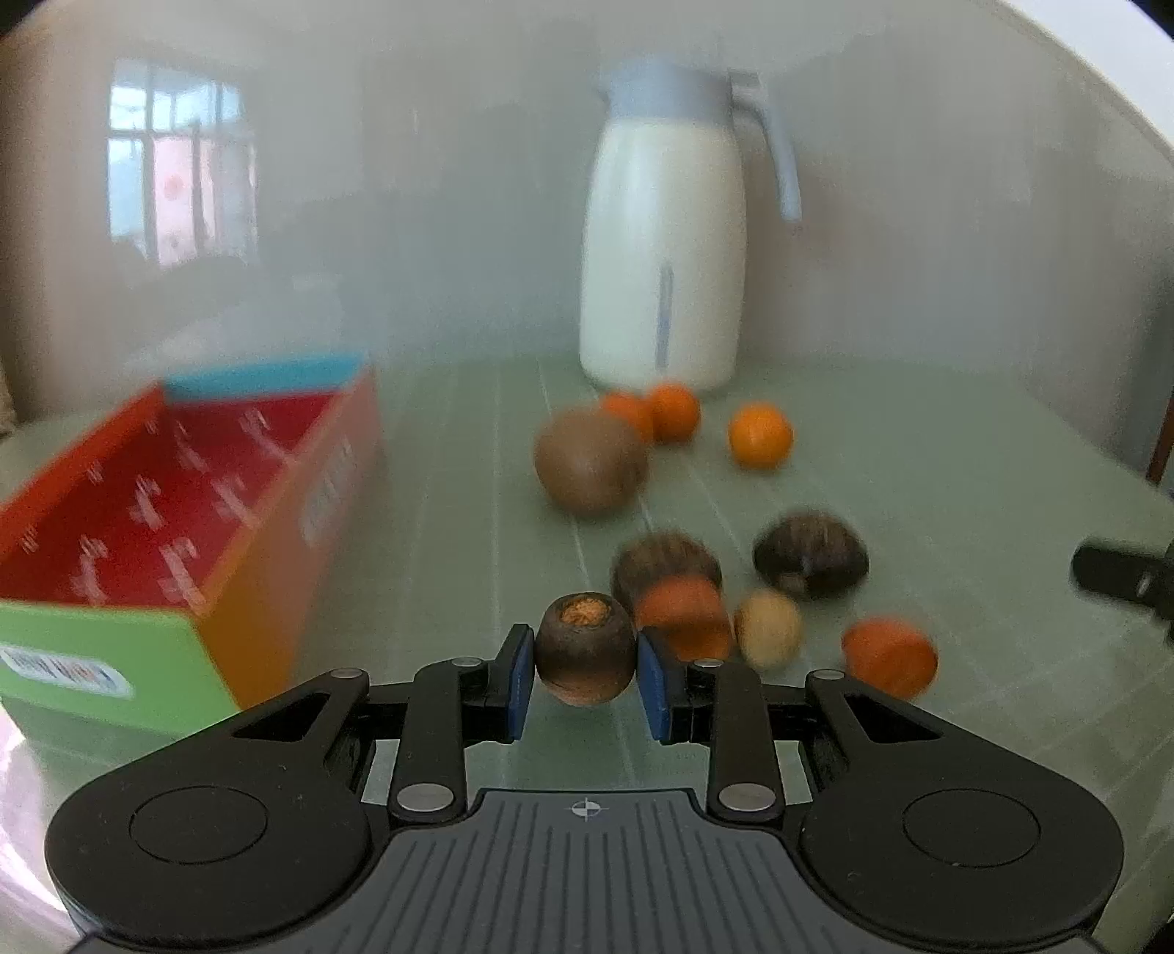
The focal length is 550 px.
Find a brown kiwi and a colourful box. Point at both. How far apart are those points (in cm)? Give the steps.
Brown kiwi: at (588, 455), depth ≈ 24.9 cm
Colourful box: at (165, 558), depth ≈ 22.0 cm
Gap across the image ≈ 22.2 cm
Depth gap = 24.9 − 22.0 = 2.9 cm
Distance = √(gap across the image² + depth gap²) = √(22.2² + 2.9²) = 22.4 cm
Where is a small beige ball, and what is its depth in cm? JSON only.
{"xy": [768, 624], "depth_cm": 17.7}
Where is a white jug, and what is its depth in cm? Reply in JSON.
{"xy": [666, 207], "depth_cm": 34.6}
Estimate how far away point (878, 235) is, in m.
0.480
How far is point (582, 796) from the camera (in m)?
0.062
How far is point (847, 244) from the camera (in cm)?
48.3
